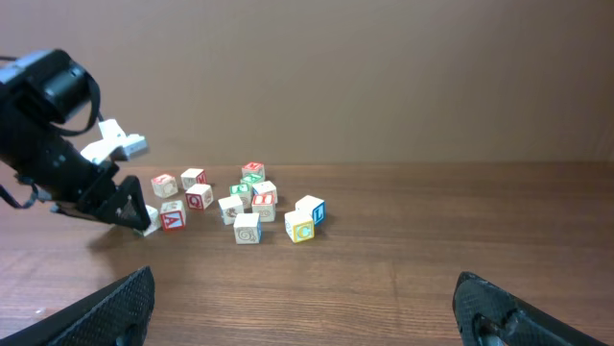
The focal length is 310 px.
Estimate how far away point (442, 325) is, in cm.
28.8
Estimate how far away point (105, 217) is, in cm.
35.6
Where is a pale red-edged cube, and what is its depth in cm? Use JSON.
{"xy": [199, 193], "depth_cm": 48.7}
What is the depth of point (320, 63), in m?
0.555
